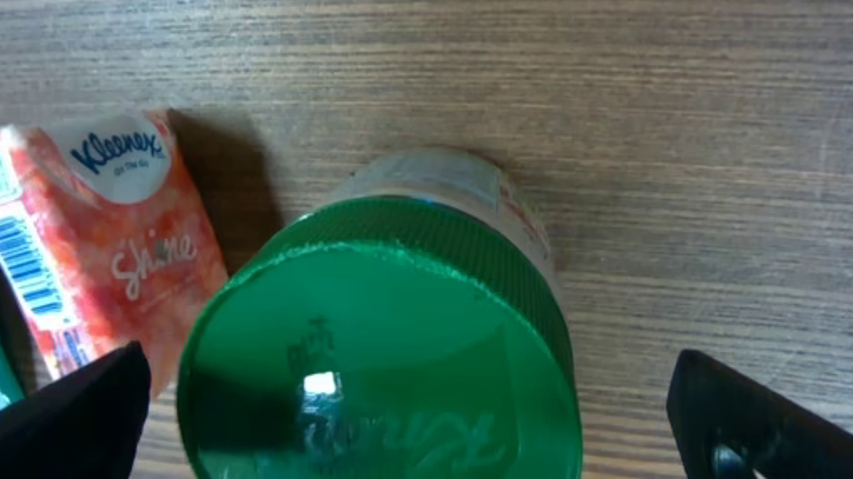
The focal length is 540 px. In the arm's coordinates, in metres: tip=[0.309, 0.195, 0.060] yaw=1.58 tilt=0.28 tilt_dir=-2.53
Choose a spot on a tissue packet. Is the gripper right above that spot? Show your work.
Tissue packet: at (77, 187)
Going straight down, the gripper lands at: (407, 376)
Error right in the picture ~ -0.084 m
Error up in the picture ~ 0.025 m
Picture right, in the arm's axes = (cos(yaw), sin(yaw)) = (cos(1.58), sin(1.58)) = (-0.009, 1.000)
Picture up, in the arm's axes = (-sin(yaw), cos(yaw)) = (-1.000, -0.009)
Move = error right * picture right + error up * picture up = -0.084 * (-0.009, 1.000) + 0.025 * (-1.000, -0.009) = (-0.024, -0.084) m
Target = tip + move = (0.309, 0.195) + (-0.024, -0.084) = (0.285, 0.111) m
Distance to move = sqrt((-0.024)**2 + (-0.084)**2) = 0.087 m
Lined up (within 0.02 m)? 0.087 >= 0.02, so no
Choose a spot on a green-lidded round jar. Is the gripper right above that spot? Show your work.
Green-lidded round jar: at (378, 359)
Going straight down, the gripper lands at: (407, 376)
Error right in the picture ~ -0.002 m
Error up in the picture ~ 0.010 m
Picture right, in the arm's axes = (cos(yaw), sin(yaw)) = (cos(1.58), sin(1.58)) = (-0.009, 1.000)
Picture up, in the arm's axes = (-sin(yaw), cos(yaw)) = (-1.000, -0.009)
Move = error right * picture right + error up * picture up = -0.002 * (-0.009, 1.000) + 0.010 * (-1.000, -0.009) = (-0.010, -0.002) m
Target = tip + move = (0.309, 0.195) + (-0.010, -0.002) = (0.299, 0.193) m
Distance to move = sqrt((-0.010)**2 + (-0.002)**2) = 0.010 m
Lined up (within 0.02 m)? 0.010 < 0.02, so yes
